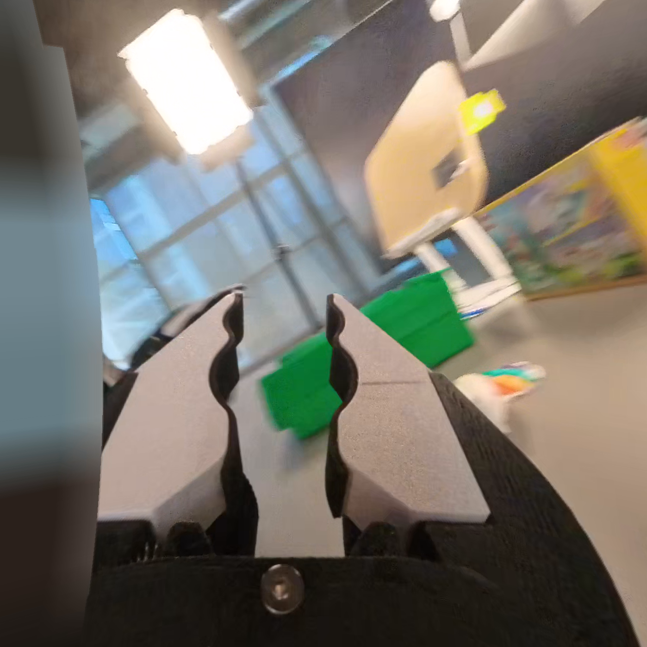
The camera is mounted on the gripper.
**quick q: the point at (294, 55) under 1.2 m from the cam? Answer in JSON.**
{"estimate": false}

**Say the depth of the point at (631, 546). [m] Answer in JSON.**
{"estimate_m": 0.16}

**Calculate the distance from the point at (164, 222) to the point at (531, 59). [m] Answer in JSON.**
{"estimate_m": 2.69}

**Tell me which of the point at (531, 59) and the point at (258, 17) is more distant from the lens. Answer in JSON.**
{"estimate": "point at (258, 17)"}

**how far behind the point at (500, 443), depth-wise, is the point at (347, 191), in m? Answer in JSON.**
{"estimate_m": 1.58}

**If you measured straight from the point at (500, 443) to the point at (631, 546) with a ruler, what would you get, in m? Answer in JSON.**
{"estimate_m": 0.13}

